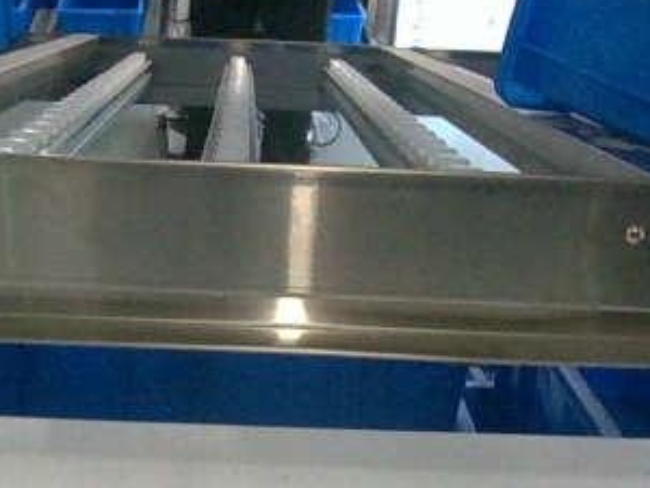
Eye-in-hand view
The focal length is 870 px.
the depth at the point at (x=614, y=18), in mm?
567
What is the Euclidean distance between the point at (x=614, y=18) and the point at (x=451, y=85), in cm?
35.6
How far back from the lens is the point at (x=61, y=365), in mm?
769
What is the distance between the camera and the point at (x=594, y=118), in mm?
609
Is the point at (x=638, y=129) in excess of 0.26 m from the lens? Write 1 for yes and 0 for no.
1
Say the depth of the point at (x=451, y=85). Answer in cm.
91.9
